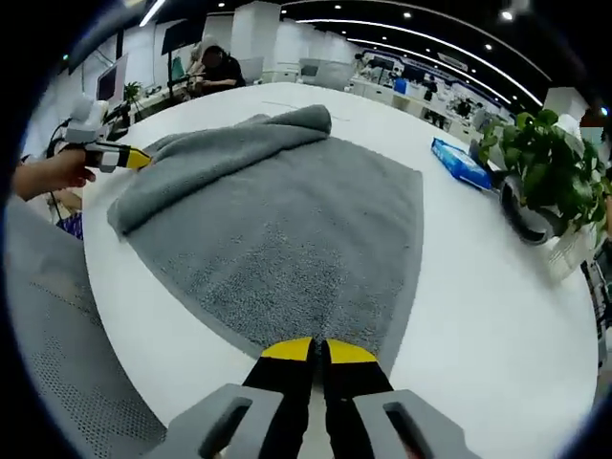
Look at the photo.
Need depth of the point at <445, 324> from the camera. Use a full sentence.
Judging by eye, the point at <445, 324> is 13.3 cm from the camera.
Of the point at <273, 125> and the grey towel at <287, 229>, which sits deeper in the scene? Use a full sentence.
Between the point at <273, 125> and the grey towel at <287, 229>, the greater distance from the camera belongs to the point at <273, 125>.
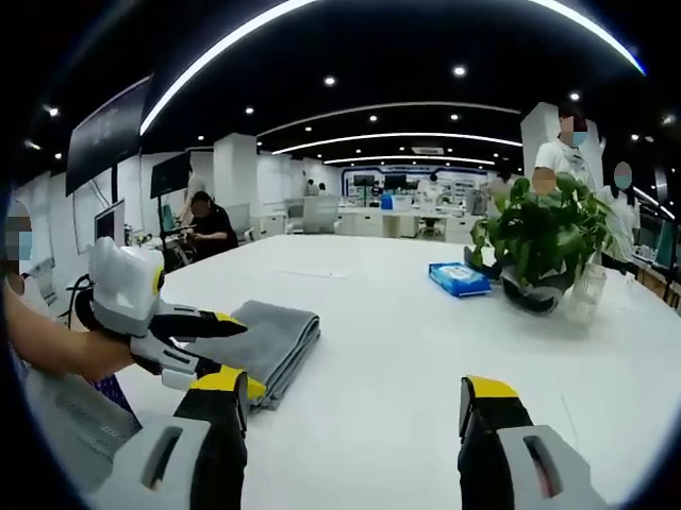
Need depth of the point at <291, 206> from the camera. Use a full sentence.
Judging by eye, the point at <291, 206> is 280.9 cm from the camera.
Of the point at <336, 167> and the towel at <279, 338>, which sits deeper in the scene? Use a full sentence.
Between the point at <336, 167> and the towel at <279, 338>, the greater distance from the camera belongs to the point at <336, 167>.
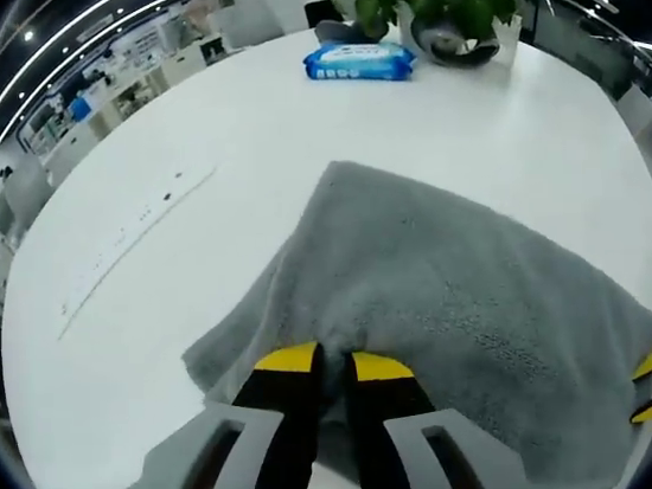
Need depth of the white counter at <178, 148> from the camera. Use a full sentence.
Judging by eye, the white counter at <178, 148> is 28.2 cm from the camera.
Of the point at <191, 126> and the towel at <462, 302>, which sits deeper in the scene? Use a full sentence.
Between the point at <191, 126> and the towel at <462, 302>, the greater distance from the camera belongs to the point at <191, 126>.
